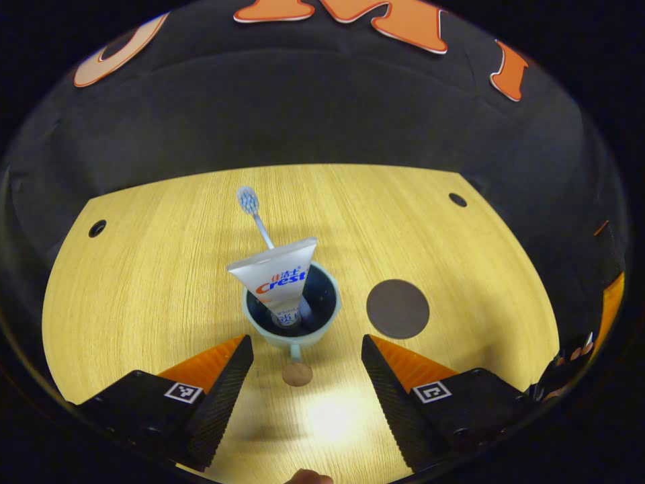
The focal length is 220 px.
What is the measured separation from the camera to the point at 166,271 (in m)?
0.268

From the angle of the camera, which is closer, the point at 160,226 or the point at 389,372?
the point at 389,372

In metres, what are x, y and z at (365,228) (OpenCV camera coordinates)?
(0.076, -0.027, 0.370)

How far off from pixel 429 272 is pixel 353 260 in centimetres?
13.2

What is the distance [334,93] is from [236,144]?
0.776 feet

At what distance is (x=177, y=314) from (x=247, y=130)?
0.397 metres

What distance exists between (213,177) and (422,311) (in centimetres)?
52.1

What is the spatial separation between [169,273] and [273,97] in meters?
0.394

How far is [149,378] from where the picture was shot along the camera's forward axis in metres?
0.055

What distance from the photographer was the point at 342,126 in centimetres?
39.4

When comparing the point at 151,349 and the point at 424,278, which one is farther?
the point at 424,278

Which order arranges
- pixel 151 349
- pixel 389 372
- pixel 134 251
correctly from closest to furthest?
pixel 389 372, pixel 151 349, pixel 134 251

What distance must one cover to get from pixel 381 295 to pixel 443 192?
0.396 m

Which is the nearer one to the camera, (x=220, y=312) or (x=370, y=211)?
(x=220, y=312)

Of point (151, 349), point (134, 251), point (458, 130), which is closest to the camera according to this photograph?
point (151, 349)

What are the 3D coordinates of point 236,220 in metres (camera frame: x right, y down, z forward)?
(-0.153, -0.044, 0.359)

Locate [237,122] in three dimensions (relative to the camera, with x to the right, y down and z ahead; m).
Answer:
(-0.160, -0.270, 0.338)

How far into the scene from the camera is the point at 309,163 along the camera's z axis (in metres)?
0.483

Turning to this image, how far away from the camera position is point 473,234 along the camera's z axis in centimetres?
39.9

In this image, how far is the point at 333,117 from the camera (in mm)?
370

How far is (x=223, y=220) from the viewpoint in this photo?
35.6 cm

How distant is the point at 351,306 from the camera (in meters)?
0.269

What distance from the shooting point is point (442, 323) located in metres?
0.261
